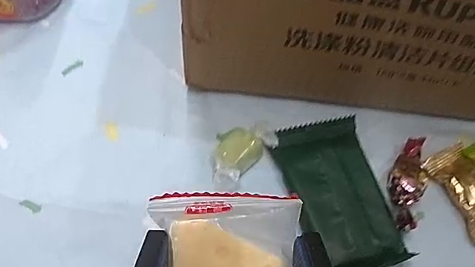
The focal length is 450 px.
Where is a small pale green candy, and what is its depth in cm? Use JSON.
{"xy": [238, 154], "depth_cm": 23.4}
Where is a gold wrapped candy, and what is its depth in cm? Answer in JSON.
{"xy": [467, 200], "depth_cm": 22.6}
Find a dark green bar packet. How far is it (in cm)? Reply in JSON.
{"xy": [338, 204], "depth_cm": 22.1}
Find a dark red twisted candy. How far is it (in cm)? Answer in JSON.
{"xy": [408, 182], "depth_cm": 22.3}
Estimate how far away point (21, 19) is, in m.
0.292
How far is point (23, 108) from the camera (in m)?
0.255
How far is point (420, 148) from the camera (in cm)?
24.4
